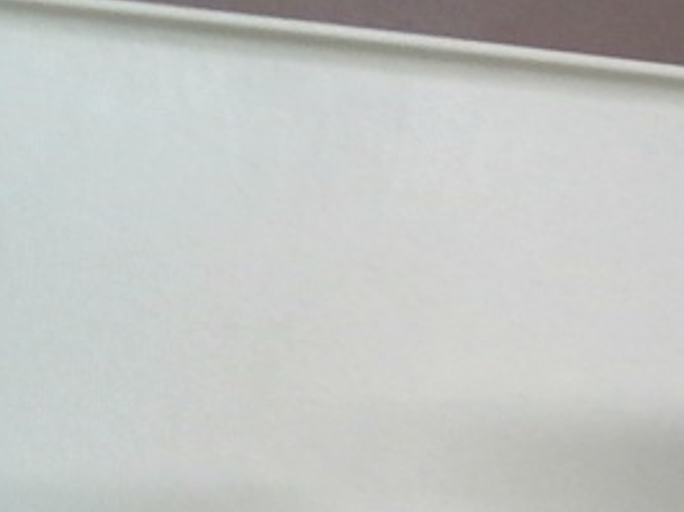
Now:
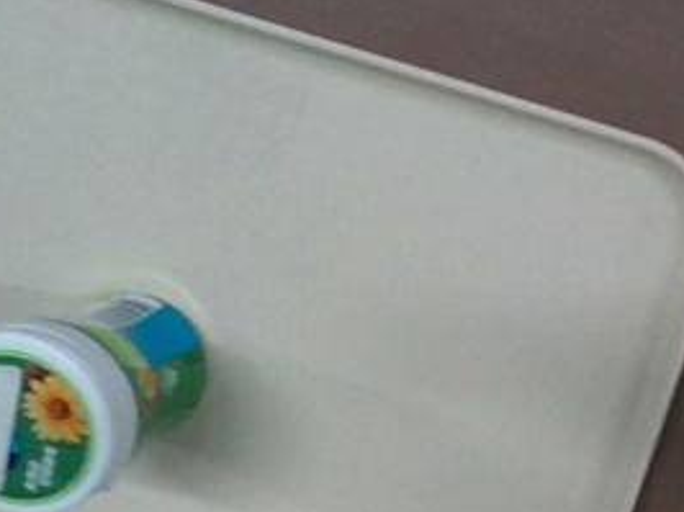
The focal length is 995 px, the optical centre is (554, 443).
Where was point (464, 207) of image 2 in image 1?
[595, 194]
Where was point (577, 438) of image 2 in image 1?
out of view
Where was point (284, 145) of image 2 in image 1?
[389, 160]
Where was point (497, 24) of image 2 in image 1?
out of view
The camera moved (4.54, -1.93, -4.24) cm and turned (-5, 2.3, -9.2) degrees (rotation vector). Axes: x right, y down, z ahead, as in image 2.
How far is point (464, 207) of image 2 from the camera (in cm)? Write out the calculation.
Match in image 1: (595, 194)
Lens distortion: small
With the camera's turn undone = (595, 194) rotated by (5, -2.3, 9.2) degrees = (603, 107)
Parallax in x = 603 - 464 = 139 px
Pixels from centre = 603 - 554 = 49 px
Depth = (focal length * move right - pixels from centre * move ahead) / parallax = (995 * 4.54 - 49 * (-4.24)) / 139 = (4517.3 - (-207.76)) / 139 = 4725.06 / 139 = 34.0 cm
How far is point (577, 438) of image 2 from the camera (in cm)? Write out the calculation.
Match in image 1: out of view, so can't triangulate
Depth by eye ~ 36.1 cm
